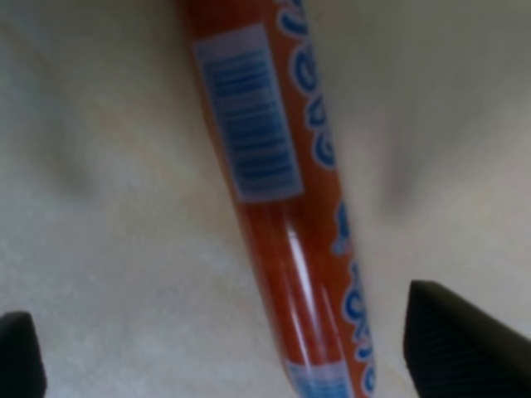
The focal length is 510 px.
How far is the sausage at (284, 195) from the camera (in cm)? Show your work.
Real size ≈ 2.7 cm
Edges: (234, 208), (338, 182)
Size in pixels = sqrt((338 - 234)^2 + (208 - 182)^2) = 107 px
Distance = focal length * real size / size in pixels = 510 * 2.7 / 107 = 12.9 cm
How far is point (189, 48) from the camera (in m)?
0.113
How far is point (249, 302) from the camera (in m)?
0.161
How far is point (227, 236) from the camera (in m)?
0.152
